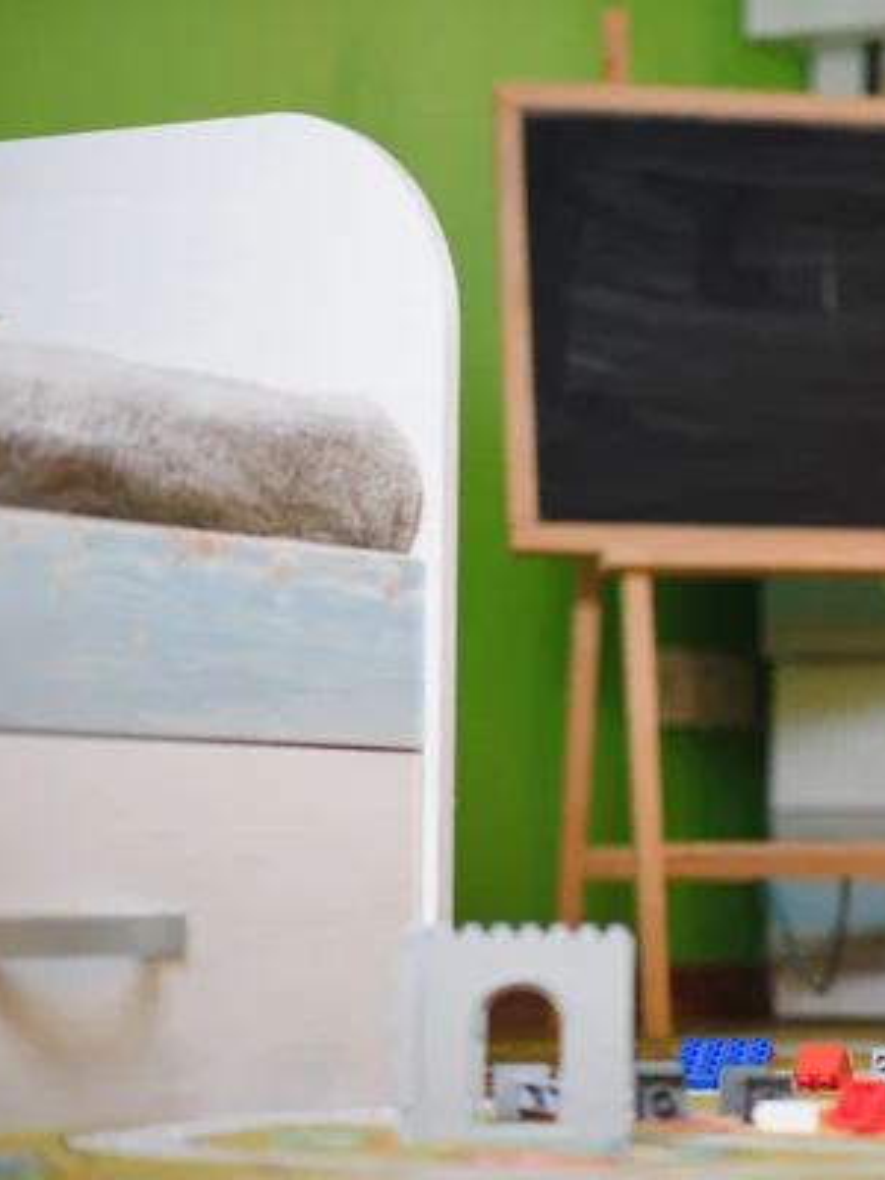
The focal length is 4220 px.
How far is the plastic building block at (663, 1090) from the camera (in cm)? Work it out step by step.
Opposite edges: (660, 1060), (660, 1120)
Physical size ≈ 3.3 cm
Apparent size = 1120 - 1060 = 60 px
Depth = focal length * physical size / apparent size = 4220 * 3.3 / 60 = 232.1 cm
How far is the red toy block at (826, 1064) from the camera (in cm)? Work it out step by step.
Opposite edges: (792, 1068), (852, 1068)
Physical size ≈ 3.6 cm
Apparent size = 852 - 792 = 60 px
Depth = focal length * physical size / apparent size = 4220 * 3.6 / 60 = 253.2 cm
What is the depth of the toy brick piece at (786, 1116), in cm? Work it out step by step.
Opposite edges: (751, 1114), (821, 1118)
Physical size ≈ 3.8 cm
Apparent size = sqrt((821 - 751)^2 + (1118 - 1114)^2) = 70 px
Depth = focal length * physical size / apparent size = 4220 * 3.8 / 70 = 229.1 cm
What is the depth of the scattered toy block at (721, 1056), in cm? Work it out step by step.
Opposite edges: (677, 1061), (771, 1061)
Physical size ≈ 5.7 cm
Apparent size = 771 - 677 = 94 px
Depth = focal length * physical size / apparent size = 4220 * 5.7 / 94 = 255.9 cm
